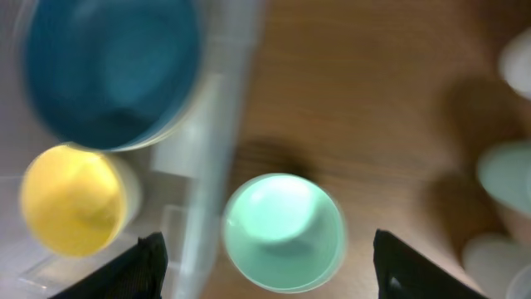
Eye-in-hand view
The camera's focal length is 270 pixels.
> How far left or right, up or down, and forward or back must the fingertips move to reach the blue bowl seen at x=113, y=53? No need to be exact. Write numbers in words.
left: seven inches / up: two inches / forward: ten inches
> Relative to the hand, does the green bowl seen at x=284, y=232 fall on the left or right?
right
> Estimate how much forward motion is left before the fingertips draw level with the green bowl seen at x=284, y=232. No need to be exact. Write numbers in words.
seven inches
